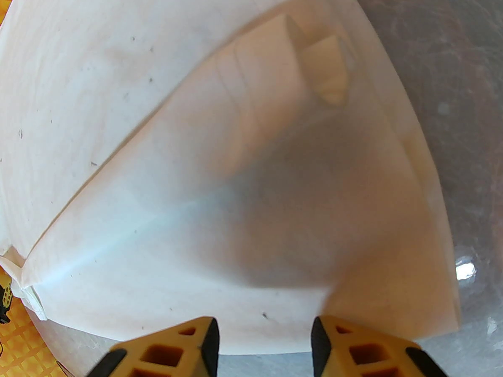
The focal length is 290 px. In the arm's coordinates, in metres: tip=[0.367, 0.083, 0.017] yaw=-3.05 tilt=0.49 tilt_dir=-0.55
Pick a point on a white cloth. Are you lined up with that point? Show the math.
White cloth: pixel (327, 218)
Where the gripper would land: (273, 301)
Gap right in the image: about 0.018 m
Gap up in the image: about 0.038 m
Image right, in the arm's axes = (cos(yaw), sin(yaw)) = (cos(-3.05), sin(-3.05)) = (-0.996, -0.091)
Image up, in the arm's axes = (-sin(yaw), cos(yaw)) = (0.091, -0.996)
Move = gap right * image right + gap up * image up = 0.018 * (-0.996, -0.091) + 0.038 * (0.091, -0.996) = (-0.014, -0.039) m
New position = tip + move = (0.367, 0.083) + (-0.014, -0.039) = (0.353, 0.044) m
Length of the move = sqrt((-0.014)^2 + (-0.039)^2) = 0.041 m
Lined up (within 0.02 m)? 0.041 >= 0.02, so no
